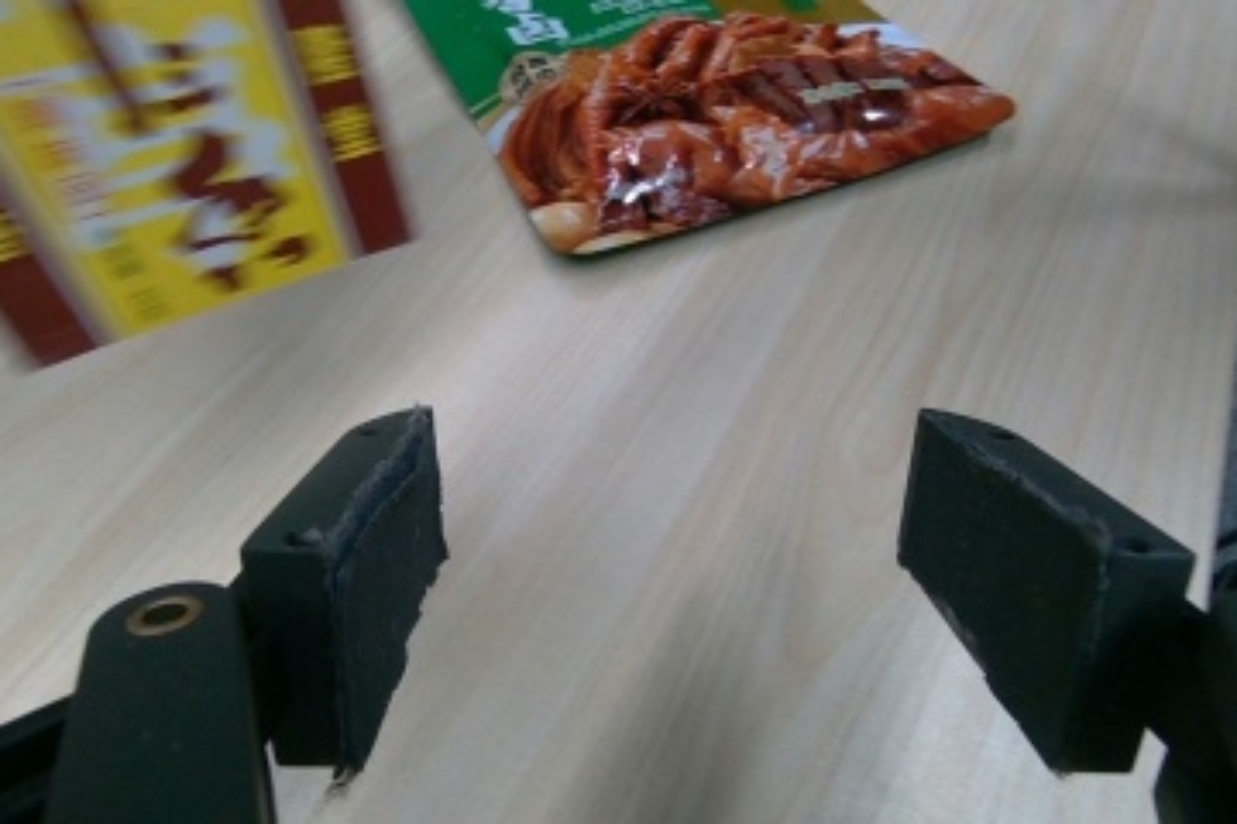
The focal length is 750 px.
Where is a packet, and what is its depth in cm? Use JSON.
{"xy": [671, 111], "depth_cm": 23.8}
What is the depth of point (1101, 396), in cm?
18.3
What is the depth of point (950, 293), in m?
0.204
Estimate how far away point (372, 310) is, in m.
0.211
